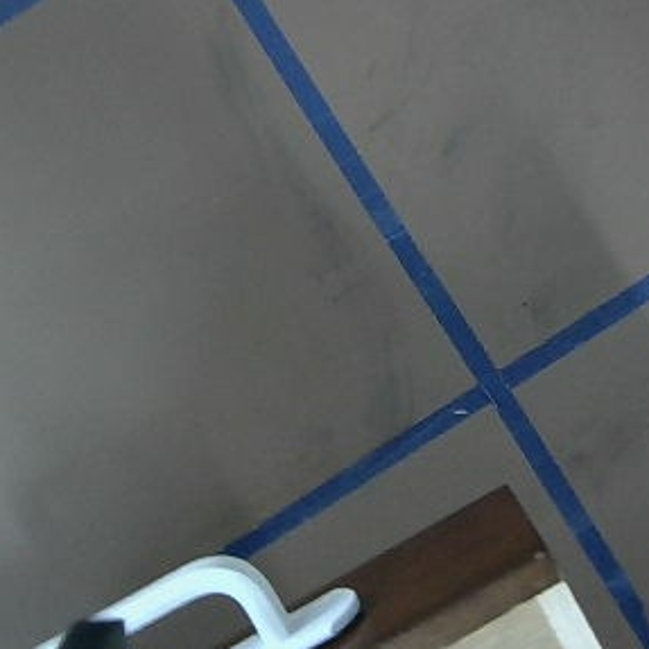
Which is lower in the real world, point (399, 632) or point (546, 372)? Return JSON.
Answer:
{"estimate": "point (546, 372)"}
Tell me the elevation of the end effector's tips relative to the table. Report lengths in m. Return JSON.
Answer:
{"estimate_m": 0.279}
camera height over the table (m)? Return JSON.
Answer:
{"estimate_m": 0.430}
